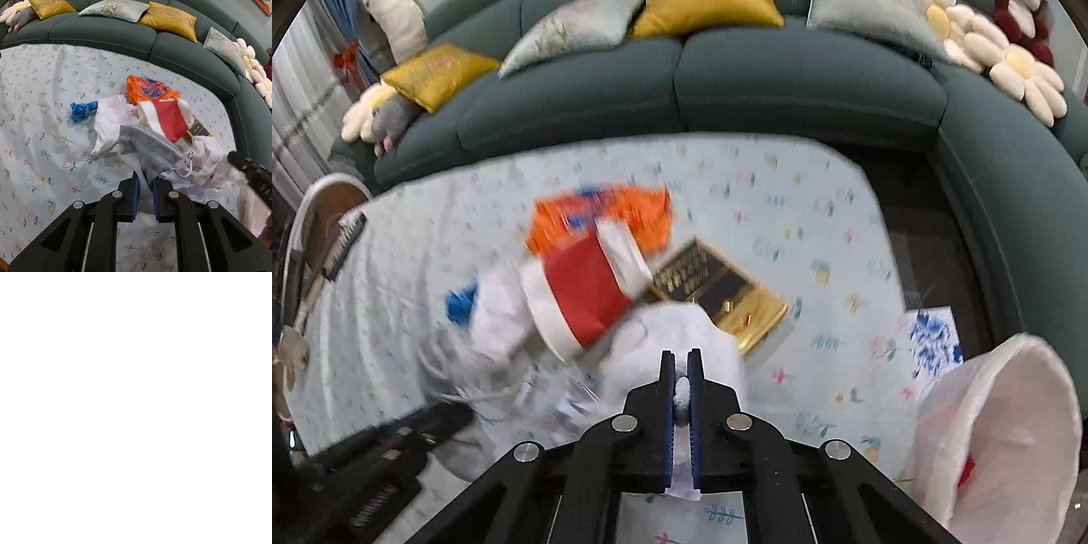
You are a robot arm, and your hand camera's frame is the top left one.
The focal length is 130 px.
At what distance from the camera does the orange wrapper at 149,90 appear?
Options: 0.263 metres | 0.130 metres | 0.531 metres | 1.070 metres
0.263 metres
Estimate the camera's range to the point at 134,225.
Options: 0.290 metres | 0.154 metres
0.154 metres
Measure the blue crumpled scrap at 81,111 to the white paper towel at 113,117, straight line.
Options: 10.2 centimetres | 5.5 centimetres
5.5 centimetres
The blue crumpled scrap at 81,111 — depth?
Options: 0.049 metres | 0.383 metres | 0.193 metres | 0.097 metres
0.193 metres
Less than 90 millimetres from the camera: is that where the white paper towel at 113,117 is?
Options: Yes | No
No
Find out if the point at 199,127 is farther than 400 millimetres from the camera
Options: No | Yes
No
